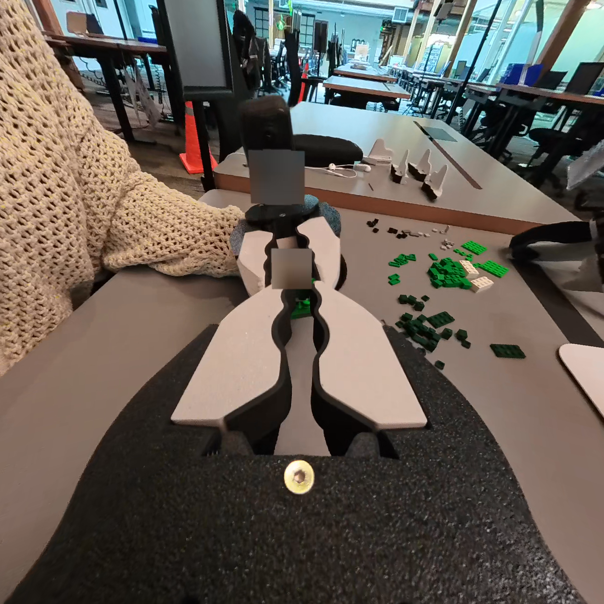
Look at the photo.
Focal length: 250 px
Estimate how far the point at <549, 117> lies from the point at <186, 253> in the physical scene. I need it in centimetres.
Approx. 533.9 centimetres.
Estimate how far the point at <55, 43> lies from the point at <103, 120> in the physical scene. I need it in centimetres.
Approx. 80.6 centimetres.
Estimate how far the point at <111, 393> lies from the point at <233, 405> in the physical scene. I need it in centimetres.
Approx. 21.3 centimetres.
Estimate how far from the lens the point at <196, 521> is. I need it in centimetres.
Approx. 4.4 centimetres.
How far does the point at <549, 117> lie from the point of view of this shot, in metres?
Approx. 3.469 metres.
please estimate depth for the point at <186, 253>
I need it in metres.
Approx. 0.312 metres.
